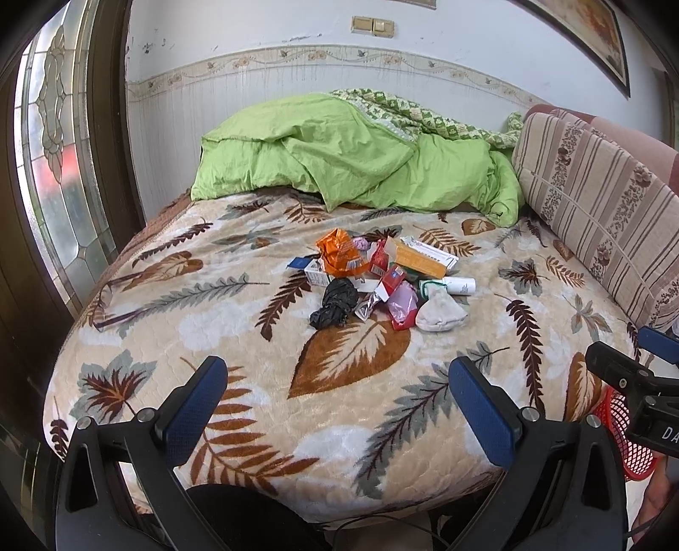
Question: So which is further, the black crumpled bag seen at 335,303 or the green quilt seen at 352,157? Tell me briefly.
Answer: The green quilt is further.

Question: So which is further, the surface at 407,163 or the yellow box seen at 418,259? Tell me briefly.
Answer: The surface at 407,163 is further.

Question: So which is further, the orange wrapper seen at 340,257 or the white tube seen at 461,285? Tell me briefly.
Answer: The white tube is further.

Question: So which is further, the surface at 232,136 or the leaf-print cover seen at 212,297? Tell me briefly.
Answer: The surface at 232,136 is further.

